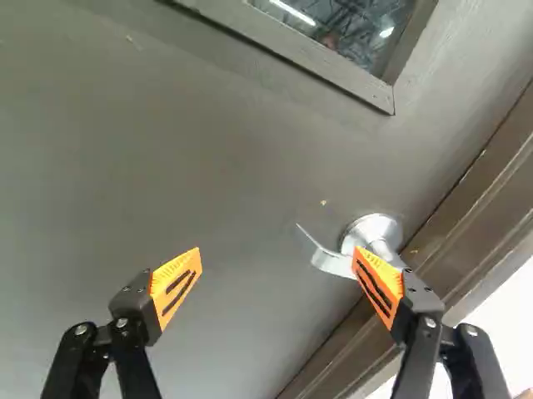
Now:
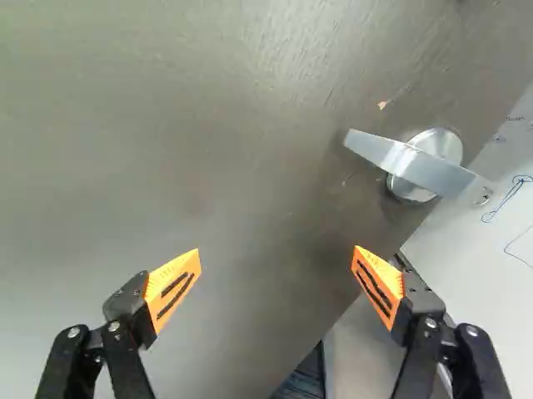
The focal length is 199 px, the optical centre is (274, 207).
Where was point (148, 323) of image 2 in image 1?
on the gripper
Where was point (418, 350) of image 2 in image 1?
on the gripper
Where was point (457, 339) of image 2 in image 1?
on the gripper
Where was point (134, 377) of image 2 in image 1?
on the gripper
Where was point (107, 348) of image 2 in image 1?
on the gripper
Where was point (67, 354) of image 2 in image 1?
on the gripper
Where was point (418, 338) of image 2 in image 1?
on the gripper
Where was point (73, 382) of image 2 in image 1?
on the gripper
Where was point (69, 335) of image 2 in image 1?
on the gripper
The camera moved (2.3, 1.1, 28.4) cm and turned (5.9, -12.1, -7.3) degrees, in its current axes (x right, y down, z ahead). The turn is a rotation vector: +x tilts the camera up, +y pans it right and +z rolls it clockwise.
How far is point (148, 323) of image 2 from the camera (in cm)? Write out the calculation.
Match in image 1: it moves with the camera, so can't triangulate
Depth by eye ≈ 11.4 cm
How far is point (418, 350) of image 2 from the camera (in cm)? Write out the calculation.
Match in image 1: it moves with the camera, so can't triangulate
Depth by eye ≈ 9.1 cm
